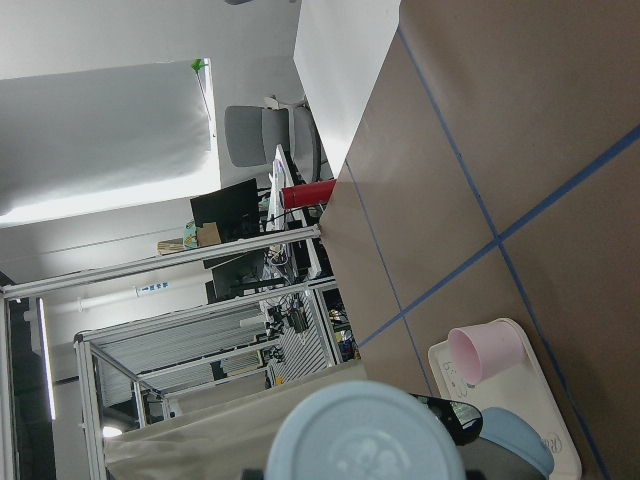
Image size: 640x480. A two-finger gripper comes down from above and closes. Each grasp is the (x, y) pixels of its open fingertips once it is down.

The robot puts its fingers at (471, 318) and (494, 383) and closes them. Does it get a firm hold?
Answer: Yes

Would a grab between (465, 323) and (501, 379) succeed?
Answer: Yes

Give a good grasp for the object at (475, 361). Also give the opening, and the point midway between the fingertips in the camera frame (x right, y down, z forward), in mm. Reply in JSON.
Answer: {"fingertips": [[469, 319], [495, 383]], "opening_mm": 90, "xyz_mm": [220, 154, 632]}

